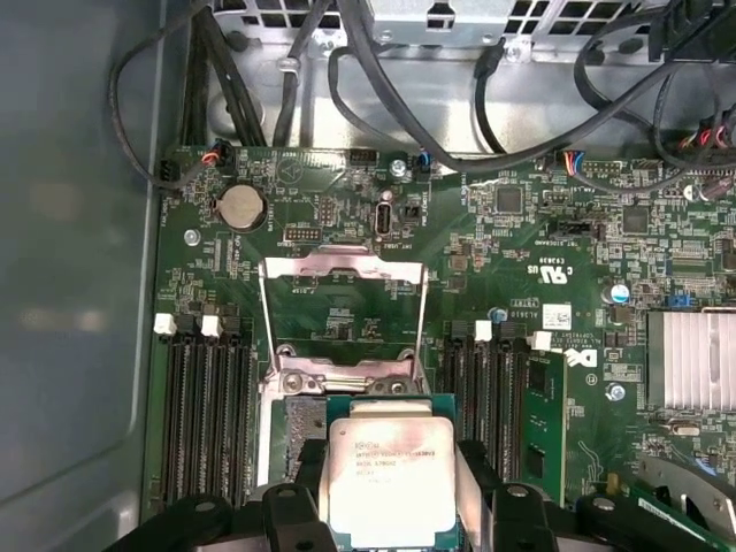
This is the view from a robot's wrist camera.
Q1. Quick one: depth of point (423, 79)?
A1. Roughly 0.230 metres from the viewpoint.

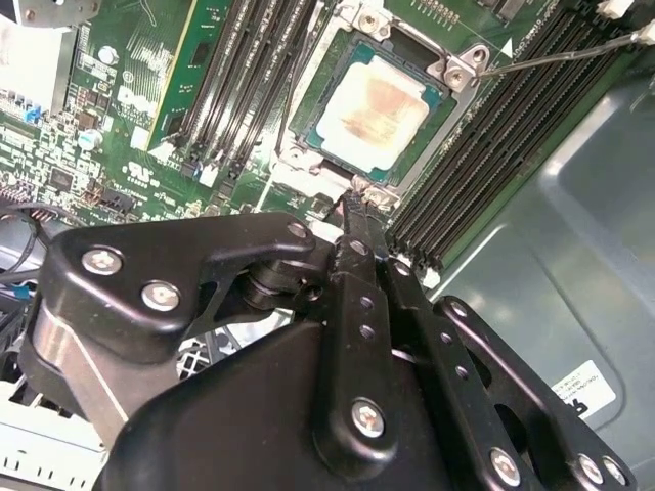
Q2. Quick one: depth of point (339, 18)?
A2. Roughly 0.175 metres from the viewpoint.

